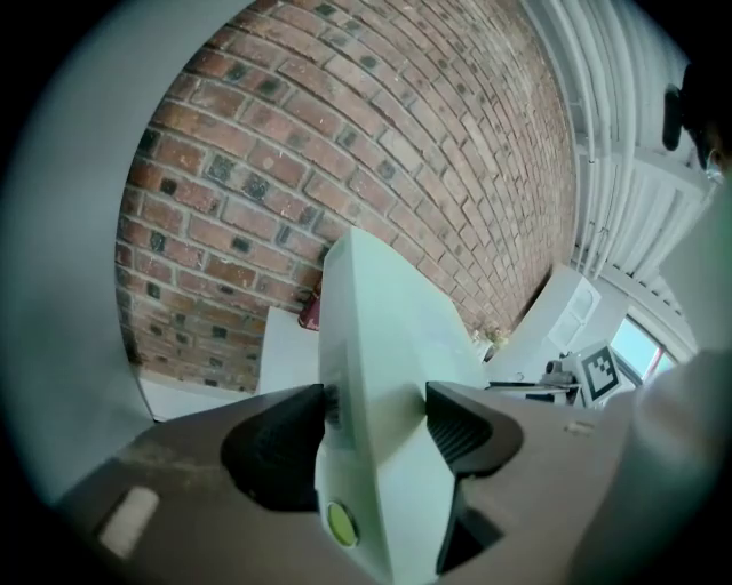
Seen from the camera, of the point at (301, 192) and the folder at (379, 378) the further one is the point at (301, 192).
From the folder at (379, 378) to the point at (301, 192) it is 34 cm.
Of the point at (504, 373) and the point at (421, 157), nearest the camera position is the point at (421, 157).
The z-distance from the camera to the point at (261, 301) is 36 cm.
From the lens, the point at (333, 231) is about 35 cm away.
